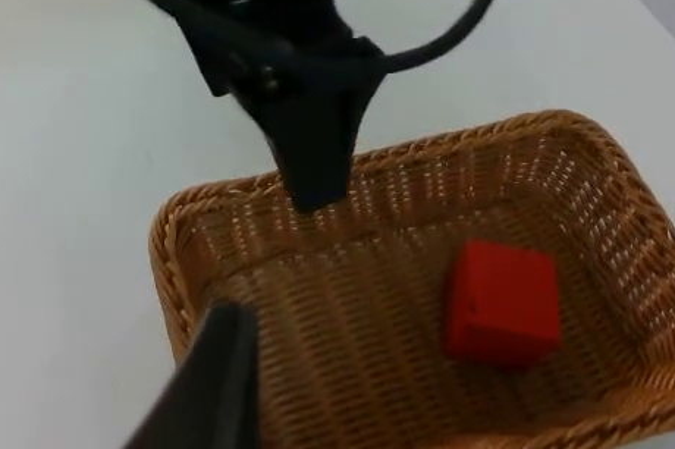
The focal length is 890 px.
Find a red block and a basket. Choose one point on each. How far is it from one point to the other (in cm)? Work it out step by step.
Red block: at (502, 316), depth: about 46.6 cm
Basket: at (342, 280), depth: about 52.5 cm
Gap in the image plane: about 7.7 cm
Depth gap = 52.5 - 46.6 = 5.9 cm
Total distance = sqrt(gap in the image plane^2 + depth gap^2) = sqrt(7.7^2 + 5.9^2) = 9.7 cm
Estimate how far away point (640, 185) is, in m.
0.527
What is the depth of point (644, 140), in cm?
63.1
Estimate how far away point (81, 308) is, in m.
0.511
